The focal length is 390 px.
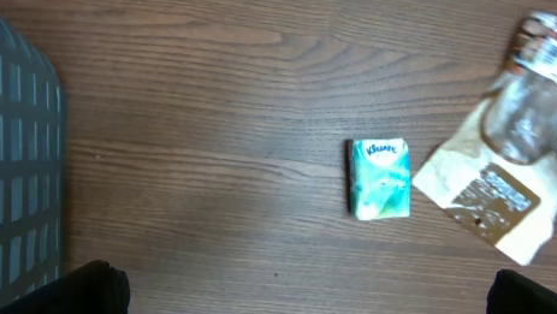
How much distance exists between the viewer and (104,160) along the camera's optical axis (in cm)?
36.8

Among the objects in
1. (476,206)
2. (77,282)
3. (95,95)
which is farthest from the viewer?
(476,206)

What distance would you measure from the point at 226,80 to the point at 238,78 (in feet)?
0.038

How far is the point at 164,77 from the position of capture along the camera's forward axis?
37.2 centimetres

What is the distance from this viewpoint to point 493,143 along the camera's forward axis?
15.60 inches

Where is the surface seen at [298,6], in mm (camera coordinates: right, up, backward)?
(21, 148, -380)

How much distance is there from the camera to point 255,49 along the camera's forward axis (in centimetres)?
37.8

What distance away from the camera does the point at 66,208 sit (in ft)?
1.204

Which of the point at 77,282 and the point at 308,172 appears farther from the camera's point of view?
the point at 308,172

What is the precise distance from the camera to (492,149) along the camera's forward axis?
39.6cm

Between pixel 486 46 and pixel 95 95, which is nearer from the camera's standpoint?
pixel 95 95

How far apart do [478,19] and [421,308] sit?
307 mm

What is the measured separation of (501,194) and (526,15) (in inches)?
7.72

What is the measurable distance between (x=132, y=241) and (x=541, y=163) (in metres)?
0.424

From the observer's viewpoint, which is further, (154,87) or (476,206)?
(476,206)

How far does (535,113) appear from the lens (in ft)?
1.311

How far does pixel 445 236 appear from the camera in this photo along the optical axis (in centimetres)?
39.2

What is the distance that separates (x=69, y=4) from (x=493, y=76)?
0.424m

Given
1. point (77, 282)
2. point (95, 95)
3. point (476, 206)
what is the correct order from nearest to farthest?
1. point (77, 282)
2. point (95, 95)
3. point (476, 206)

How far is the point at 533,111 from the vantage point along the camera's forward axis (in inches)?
15.73

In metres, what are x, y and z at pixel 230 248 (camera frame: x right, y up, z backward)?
(-0.045, -0.086, -0.377)

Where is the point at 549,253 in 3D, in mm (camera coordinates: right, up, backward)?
(291, -104, -401)

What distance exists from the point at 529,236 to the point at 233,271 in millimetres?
311
